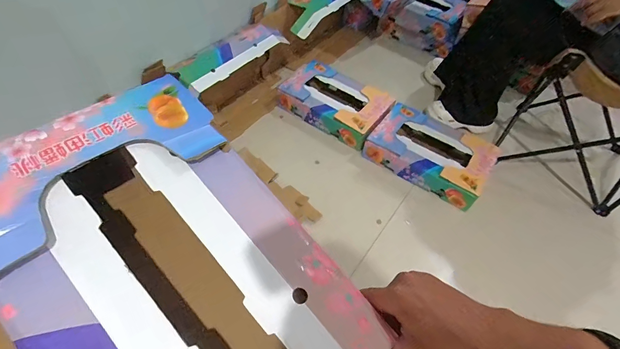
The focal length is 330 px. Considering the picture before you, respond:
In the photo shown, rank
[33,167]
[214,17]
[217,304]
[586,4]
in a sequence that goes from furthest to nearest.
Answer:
1. [214,17]
2. [586,4]
3. [217,304]
4. [33,167]

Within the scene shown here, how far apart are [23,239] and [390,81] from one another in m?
1.690

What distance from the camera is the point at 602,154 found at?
114.1 cm

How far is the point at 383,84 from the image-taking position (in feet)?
5.858

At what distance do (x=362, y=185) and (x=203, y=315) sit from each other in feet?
2.718

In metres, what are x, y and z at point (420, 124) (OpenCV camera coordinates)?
(0.405, -0.186, 1.221)

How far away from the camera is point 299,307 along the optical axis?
0.998 ft

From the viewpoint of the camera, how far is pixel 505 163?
3.808 ft

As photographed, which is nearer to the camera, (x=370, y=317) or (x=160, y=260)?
(x=370, y=317)

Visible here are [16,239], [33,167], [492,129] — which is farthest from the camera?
[492,129]

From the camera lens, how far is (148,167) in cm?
33.6

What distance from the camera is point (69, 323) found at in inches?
10.27

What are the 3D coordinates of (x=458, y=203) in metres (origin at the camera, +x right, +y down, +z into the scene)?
(0.481, 0.094, 1.077)

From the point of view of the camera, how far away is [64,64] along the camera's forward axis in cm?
95.0

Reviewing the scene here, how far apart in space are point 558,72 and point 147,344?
113.6 centimetres

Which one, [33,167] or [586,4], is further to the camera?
[586,4]

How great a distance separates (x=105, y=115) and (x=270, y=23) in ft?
3.992

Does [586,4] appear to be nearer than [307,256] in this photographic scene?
No

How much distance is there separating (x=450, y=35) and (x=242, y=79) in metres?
0.959

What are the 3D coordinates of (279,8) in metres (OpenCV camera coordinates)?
(-0.128, -0.698, 1.389)

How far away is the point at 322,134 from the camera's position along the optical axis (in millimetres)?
1264

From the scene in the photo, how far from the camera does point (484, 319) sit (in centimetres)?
31.6

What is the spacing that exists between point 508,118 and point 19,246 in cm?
146.6
